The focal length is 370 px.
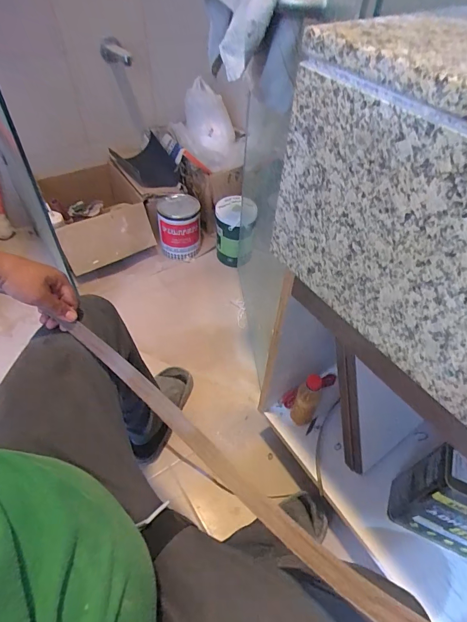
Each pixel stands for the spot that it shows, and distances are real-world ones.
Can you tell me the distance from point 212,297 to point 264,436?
575 millimetres

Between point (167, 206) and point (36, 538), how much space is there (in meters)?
1.32

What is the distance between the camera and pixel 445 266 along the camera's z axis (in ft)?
1.00

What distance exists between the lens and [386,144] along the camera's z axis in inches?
11.95

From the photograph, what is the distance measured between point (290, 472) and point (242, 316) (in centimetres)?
55.2

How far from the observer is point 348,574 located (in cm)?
35.3

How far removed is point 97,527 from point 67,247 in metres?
1.20

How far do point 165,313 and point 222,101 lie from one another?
0.91 meters

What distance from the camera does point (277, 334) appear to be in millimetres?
666

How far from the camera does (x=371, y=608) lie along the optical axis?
1.057 feet

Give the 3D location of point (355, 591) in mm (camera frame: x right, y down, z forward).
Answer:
(112, 259, 338)

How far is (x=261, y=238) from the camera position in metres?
1.61

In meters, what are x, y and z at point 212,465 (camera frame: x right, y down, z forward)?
(-0.027, 0.199, 0.472)

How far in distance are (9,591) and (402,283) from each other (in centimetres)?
37.7

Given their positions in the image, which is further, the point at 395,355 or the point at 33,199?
the point at 33,199

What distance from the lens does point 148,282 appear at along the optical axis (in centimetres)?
140.7

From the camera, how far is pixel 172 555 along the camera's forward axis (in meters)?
0.42

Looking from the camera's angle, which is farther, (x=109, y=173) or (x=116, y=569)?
(x=109, y=173)

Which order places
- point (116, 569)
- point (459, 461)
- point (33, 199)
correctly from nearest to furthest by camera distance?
point (116, 569), point (459, 461), point (33, 199)

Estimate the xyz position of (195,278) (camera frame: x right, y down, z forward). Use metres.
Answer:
(-0.151, -0.130, 1.461)

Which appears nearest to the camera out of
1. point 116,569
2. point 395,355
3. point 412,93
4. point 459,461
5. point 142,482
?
point 412,93

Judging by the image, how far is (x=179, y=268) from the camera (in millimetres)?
1479

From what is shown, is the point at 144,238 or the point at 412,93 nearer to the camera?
the point at 412,93
